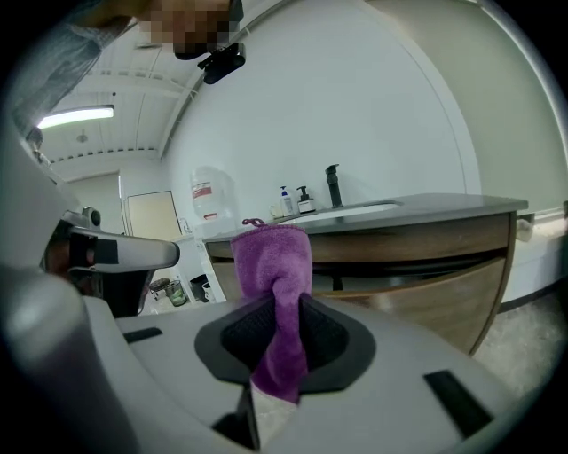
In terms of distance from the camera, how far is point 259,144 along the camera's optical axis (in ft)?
2.642

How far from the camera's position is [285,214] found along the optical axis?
0.753 metres

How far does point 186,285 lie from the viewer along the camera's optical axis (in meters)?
1.335

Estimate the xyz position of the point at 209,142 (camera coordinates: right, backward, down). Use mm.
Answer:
(-798, -1143, -879)

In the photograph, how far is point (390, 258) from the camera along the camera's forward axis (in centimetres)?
16.2

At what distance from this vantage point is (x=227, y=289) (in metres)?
0.449

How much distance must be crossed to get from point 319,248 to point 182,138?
8.477 feet

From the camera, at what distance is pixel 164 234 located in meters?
2.221

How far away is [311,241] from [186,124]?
96.92 inches

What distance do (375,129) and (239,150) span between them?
35.66 inches

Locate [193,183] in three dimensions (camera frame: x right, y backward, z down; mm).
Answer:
(-787, -987, -367)

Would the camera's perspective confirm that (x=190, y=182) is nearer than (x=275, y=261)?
No

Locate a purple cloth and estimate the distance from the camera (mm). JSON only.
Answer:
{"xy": [275, 284], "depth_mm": 99}

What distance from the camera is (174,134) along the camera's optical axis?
179.4cm

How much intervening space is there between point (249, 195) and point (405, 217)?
950 millimetres

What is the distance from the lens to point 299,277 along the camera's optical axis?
9.8cm

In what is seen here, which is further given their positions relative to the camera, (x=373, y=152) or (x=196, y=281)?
(x=196, y=281)

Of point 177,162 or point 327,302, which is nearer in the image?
point 327,302
